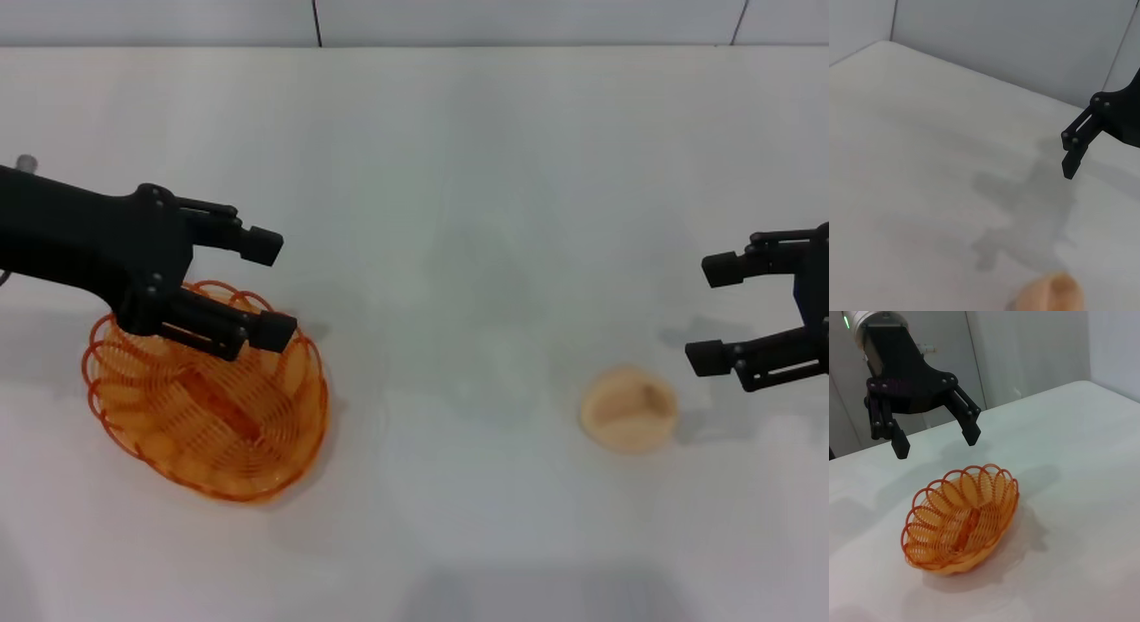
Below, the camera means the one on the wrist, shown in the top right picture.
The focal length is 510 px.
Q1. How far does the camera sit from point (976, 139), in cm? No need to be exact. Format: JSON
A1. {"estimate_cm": 68}

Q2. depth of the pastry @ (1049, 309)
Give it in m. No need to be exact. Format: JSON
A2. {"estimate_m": 0.43}

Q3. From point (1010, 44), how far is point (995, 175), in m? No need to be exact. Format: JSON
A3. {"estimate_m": 0.32}

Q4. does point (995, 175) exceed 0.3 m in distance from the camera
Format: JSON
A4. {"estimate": true}

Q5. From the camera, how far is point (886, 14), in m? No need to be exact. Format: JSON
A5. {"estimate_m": 0.85}

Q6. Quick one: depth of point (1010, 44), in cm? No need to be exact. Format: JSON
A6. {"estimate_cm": 86}

